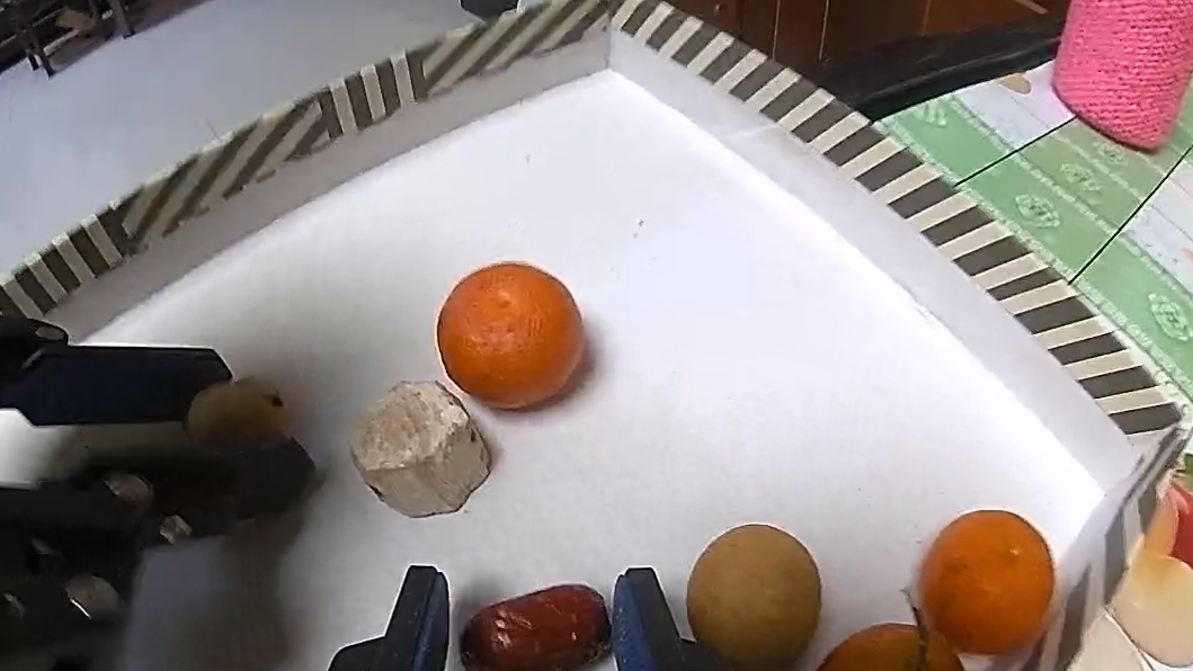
[request] For the tan chunk at pixel column 416, row 449, is its width over 0.01 metres?
1) No 2) Yes
[reply] 2
[request] For the orange at pixel column 509, row 322, is its width over 0.05 metres?
1) No 2) Yes
[reply] 1
[request] How far is the orange at pixel column 509, row 322 from the tan chunk at pixel column 416, row 449?
1) 0.016 metres 2) 0.008 metres 3) 0.033 metres
[reply] 3
[request] In this picture, how far from the camera is the tan round fruit at pixel column 754, row 581?
1) 0.062 metres 2) 0.114 metres
[reply] 2
